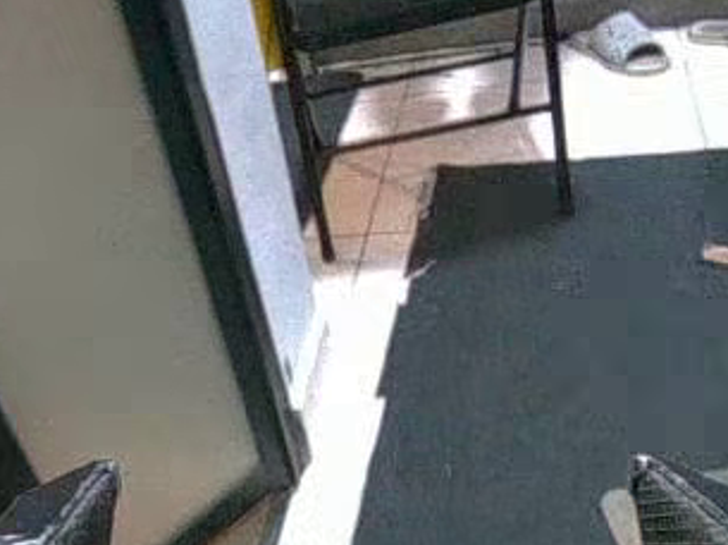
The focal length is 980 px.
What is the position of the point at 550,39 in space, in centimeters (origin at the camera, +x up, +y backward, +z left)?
(32.6, -146.5, -26.1)

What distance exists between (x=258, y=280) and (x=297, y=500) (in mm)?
275

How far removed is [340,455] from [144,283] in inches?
15.11

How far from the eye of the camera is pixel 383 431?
1.220 m

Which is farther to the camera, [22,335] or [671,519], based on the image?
[22,335]

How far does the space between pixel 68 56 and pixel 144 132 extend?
103 mm

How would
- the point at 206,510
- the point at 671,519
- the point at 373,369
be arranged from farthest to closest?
the point at 373,369 > the point at 206,510 > the point at 671,519

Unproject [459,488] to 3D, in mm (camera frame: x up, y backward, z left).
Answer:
(-250, -1122, -110)

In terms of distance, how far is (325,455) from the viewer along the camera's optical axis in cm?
119.8

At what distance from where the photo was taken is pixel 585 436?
116.3 centimetres

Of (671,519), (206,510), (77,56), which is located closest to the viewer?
(671,519)

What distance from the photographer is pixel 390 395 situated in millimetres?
1273

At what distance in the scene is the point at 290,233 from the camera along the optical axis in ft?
3.894

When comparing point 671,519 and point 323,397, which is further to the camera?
point 323,397

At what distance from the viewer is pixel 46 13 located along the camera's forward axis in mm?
806

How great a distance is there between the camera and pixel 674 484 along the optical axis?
0.108 m

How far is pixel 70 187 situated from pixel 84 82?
0.091 meters

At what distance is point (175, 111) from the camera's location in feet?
3.008

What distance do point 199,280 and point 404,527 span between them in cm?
36.3

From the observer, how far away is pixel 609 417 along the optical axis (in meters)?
1.183

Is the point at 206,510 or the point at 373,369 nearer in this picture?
the point at 206,510

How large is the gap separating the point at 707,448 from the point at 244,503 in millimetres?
528

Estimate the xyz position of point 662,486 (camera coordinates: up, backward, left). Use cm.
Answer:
(-2.3, -10.8, -3.2)
